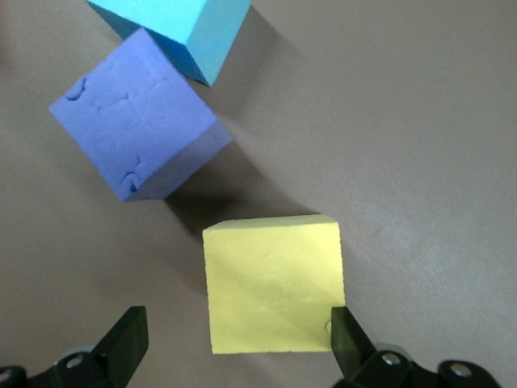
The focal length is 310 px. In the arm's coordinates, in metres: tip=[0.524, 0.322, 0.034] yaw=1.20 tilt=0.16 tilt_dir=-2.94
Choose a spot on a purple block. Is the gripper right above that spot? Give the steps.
Purple block: pixel (132, 132)
Where the gripper would land: (239, 309)
Gap right in the image ≈ -0.048 m
Gap up in the image ≈ 0.090 m
Image right, in the arm's axes = (cos(yaw), sin(yaw)) = (cos(1.20), sin(1.20)) = (0.362, 0.932)
Image up, in the arm's axes = (-sin(yaw), cos(yaw)) = (-0.932, 0.362)
Move = gap right × image right + gap up × image up = -0.048 × (0.362, 0.932) + 0.090 × (-0.932, 0.362) = (-0.101, -0.012) m
Target = tip + move = (0.524, 0.322) + (-0.101, -0.012) = (0.423, 0.310) m
Distance to move = √((-0.101)² + (-0.012)²) = 0.102 m
Lined up (within 0.02 m)? 0.102 ≥ 0.02, so no
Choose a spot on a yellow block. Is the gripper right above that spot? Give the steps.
Yellow block: pixel (273, 283)
Where the gripper would land: (239, 309)
Gap right in the image ≈ 0.018 m
Gap up in the image ≈ 0.019 m
Image right, in the arm's axes = (cos(yaw), sin(yaw)) = (cos(1.20), sin(1.20)) = (0.362, 0.932)
Image up, in the arm's axes = (-sin(yaw), cos(yaw)) = (-0.932, 0.362)
Move = gap right × image right + gap up × image up = 0.018 × (0.362, 0.932) + 0.019 × (-0.932, 0.362) = (-0.011, 0.024) m
Target = tip + move = (0.524, 0.322) + (-0.011, 0.024) = (0.513, 0.346) m
Distance to move = √((-0.011)² + 0.024²) = 0.026 m
Lined up (within 0.02 m)? 0.026 ≥ 0.02, so no
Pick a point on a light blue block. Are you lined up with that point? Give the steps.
Light blue block: pixel (173, 29)
Where the gripper would land: (239, 309)
Gap right in the image ≈ -0.027 m
Gap up in the image ≈ 0.139 m
Image right, in the arm's axes = (cos(yaw), sin(yaw)) = (cos(1.20), sin(1.20)) = (0.362, 0.932)
Image up, in the arm's axes = (-sin(yaw), cos(yaw)) = (-0.932, 0.362)
Move = gap right × image right + gap up × image up = -0.027 × (0.362, 0.932) + 0.139 × (-0.932, 0.362) = (-0.139, 0.025) m
Target = tip + move = (0.524, 0.322) + (-0.139, 0.025) = (0.385, 0.347) m
Distance to move = √((-0.139)² + 0.025²) = 0.141 m
Lined up (within 0.02 m)? 0.141 ≥ 0.02, so no
